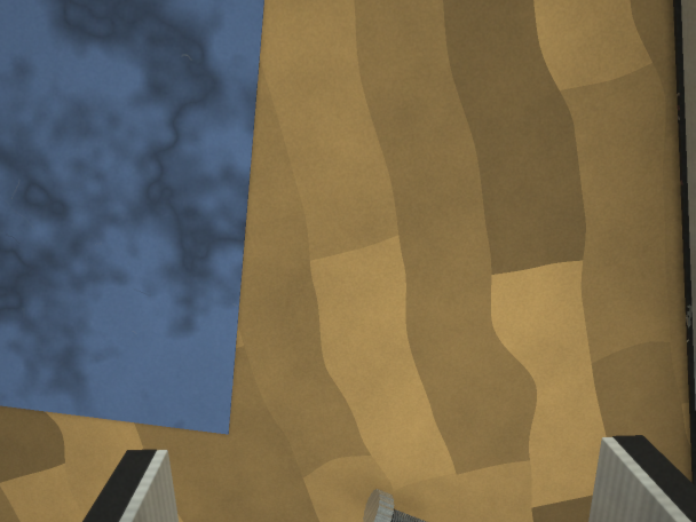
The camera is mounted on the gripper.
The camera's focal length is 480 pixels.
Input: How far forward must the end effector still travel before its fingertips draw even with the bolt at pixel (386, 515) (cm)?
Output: 5.0 centimeters
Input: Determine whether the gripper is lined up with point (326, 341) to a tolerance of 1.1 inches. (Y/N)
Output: Y
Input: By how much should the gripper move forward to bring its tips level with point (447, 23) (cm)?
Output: 6.6 centimeters
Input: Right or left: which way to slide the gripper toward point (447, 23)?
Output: right
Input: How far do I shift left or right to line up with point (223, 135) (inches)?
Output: left: 1.7 inches
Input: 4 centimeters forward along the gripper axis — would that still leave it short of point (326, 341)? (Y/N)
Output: Y
